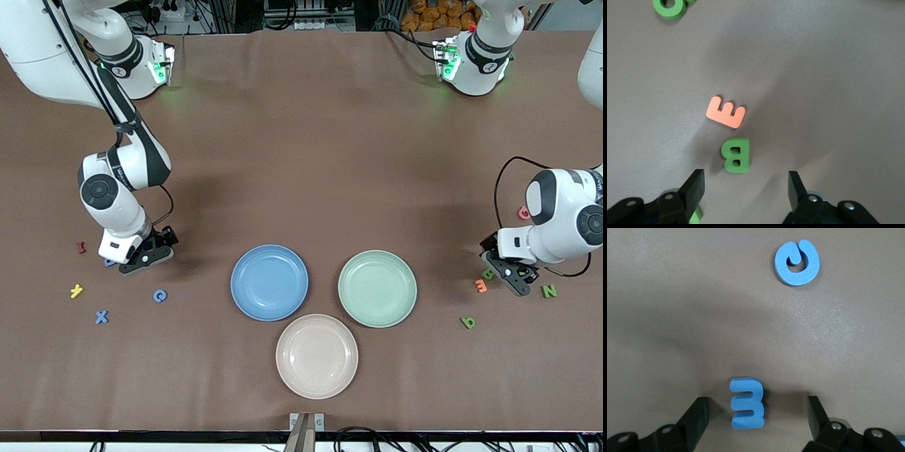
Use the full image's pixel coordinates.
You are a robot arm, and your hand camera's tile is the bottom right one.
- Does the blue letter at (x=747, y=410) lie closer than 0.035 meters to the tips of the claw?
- yes
